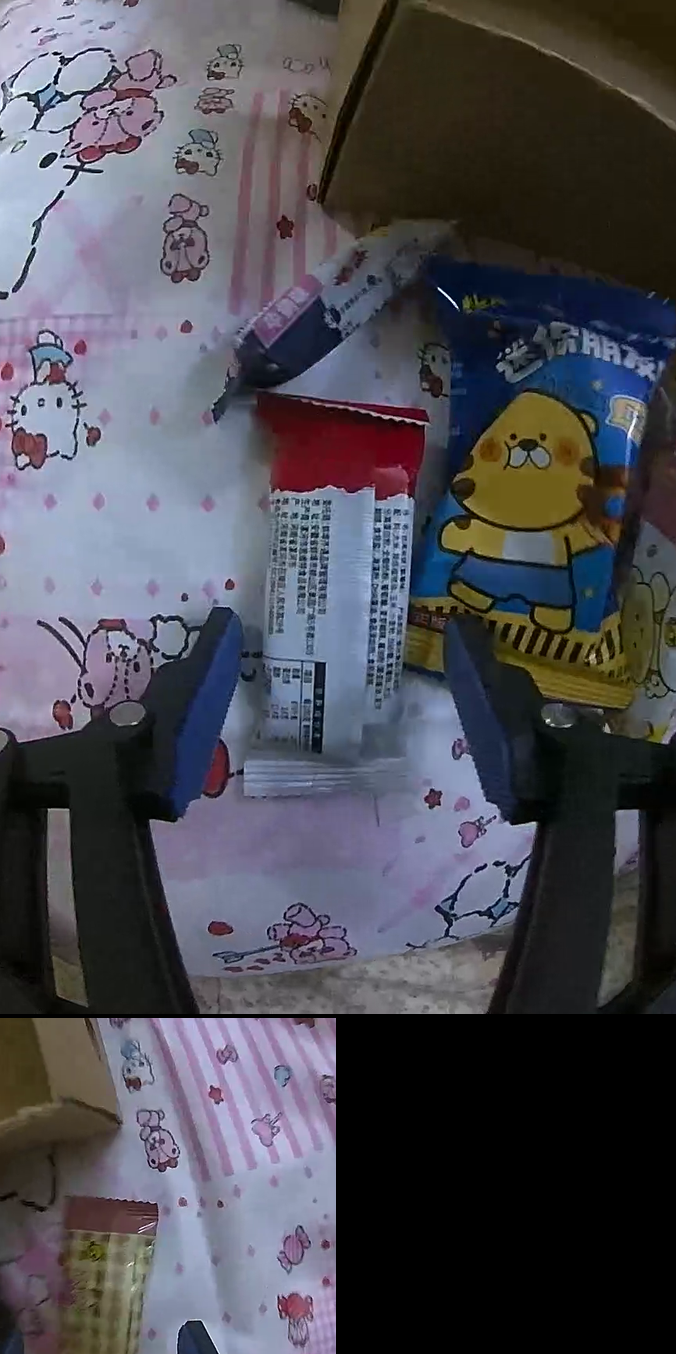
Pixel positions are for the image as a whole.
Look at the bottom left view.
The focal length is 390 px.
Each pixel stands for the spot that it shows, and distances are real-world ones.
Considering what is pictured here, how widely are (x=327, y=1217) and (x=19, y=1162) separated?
13.4cm

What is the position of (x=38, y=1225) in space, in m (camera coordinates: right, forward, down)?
(-0.056, 0.160, 0.017)

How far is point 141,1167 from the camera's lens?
16.1cm

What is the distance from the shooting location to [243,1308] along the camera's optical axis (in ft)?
0.477

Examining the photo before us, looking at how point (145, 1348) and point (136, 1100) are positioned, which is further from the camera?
point (136, 1100)

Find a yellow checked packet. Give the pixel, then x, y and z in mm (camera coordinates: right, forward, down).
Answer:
(107, 1319), at (-21, 136, 49)

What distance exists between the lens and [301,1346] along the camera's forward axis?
5.48 inches

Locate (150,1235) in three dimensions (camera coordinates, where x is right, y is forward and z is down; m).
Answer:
(-0.007, 0.146, 0.019)

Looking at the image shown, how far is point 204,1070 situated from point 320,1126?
2.10 inches

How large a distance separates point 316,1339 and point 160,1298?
6.6 centimetres

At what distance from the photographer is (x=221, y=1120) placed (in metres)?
0.157

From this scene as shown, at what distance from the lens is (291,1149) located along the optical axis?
15.1cm

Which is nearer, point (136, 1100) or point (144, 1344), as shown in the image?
point (144, 1344)

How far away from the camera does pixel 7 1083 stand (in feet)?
0.524

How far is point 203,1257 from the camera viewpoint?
5.93 inches

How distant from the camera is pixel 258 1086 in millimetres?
157

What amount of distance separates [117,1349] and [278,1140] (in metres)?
0.102
